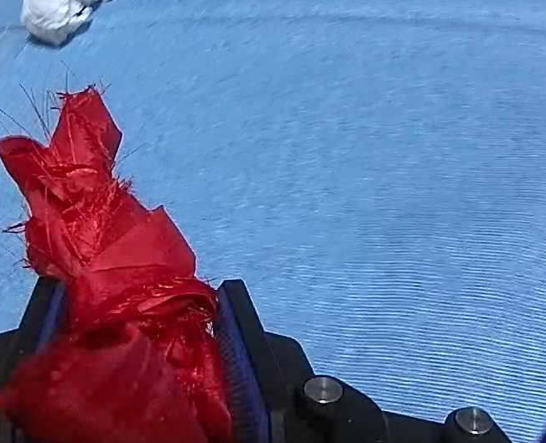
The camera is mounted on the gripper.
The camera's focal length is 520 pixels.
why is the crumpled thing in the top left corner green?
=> it's not green, it's white.
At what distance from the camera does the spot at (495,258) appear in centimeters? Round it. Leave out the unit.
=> 18
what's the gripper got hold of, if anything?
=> it's holding a crumpled piece of red fabric with frayed edges.
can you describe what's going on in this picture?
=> a black gripper has a bunched-up piece of frayed red fabric between its jaws, over a light blue surface. a crumpled white object is partly visible at the top left, and the rest of the surface looks empty.
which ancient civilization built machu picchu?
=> the inca built machu picchu in the 15th century.
